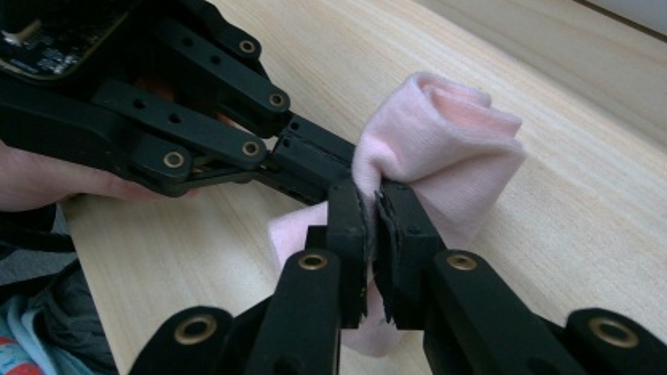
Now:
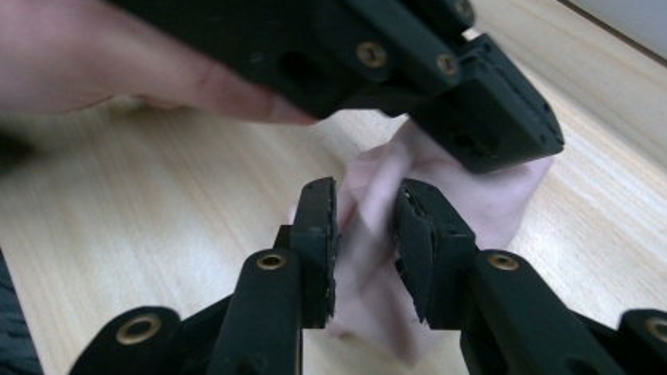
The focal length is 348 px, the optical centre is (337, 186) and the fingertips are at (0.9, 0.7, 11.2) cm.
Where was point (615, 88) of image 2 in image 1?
[615, 74]
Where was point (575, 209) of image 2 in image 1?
[571, 199]
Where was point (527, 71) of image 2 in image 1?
[522, 66]
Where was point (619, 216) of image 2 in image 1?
[620, 203]
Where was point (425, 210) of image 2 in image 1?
[394, 210]
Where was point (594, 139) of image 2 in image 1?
[592, 128]
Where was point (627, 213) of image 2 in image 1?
[628, 199]
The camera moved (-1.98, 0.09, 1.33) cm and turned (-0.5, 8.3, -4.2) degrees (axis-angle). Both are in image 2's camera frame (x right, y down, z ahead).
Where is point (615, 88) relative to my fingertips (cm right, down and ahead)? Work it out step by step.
Match in image 1: (615, 74)
Lens distortion: small
Without the rotation = (615, 74) rotated by (0.5, -8.3, 4.2) degrees = (548, 99)
Disparity in x = 548 - 615 = -67 px
Pixels from centre = 548 - 337 = 211 px
Depth = (focal length · move right - pixels from centre · move ahead) / disparity = (348 · (-1.98) - 211 · 1.33) / (-67) = (-689.04 - 280.63) / (-67) = -969.67 / (-67) = 14.5 cm
Right of the camera = (x - centre x) · depth / focal length = (615 - 337) · 14.5 / 348 = 11.6 cm
Down from the camera = (y - centre y) · depth / focal length = (88 - 186) · 14.5 / 348 = -4.1 cm
From the fingertips = (right, down, depth) - fingertips = (11.6, -4.1, 14.5) - (0.9, 0.7, 11.2) = (10.7, -4.8, 3.3) cm
Would closing now pinch that exact spot? no
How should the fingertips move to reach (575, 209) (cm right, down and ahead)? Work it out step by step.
Match in image 1: (571, 199)
Lens distortion: small
Without the rotation = (571, 199) rotated by (0.5, -8.3, 4.2) degrees = (503, 209)
Disparity in x = 503 - 575 = -72 px
Pixels from centre = 503 - 337 = 166 px
Depth = (focal length · move right - pixels from centre · move ahead) / disparity = (348 · (-1.98) - 166 · 1.33) / (-72) = (-689.04 - 220.78) / (-72) = -909.82 / (-72) = 12.6 cm
Right of the camera = (x - centre x) · depth / focal length = (575 - 337) · 12.6 / 348 = 8.6 cm
Down from the camera = (y - centre y) · depth / focal length = (209 - 186) · 12.6 / 348 = 0.8 cm
From the fingertips = (right, down, depth) - fingertips = (8.6, 0.8, 12.6) - (0.9, 0.7, 11.2) = (7.7, 0.1, 1.4) cm
Would closing now pinch that exact spot? no
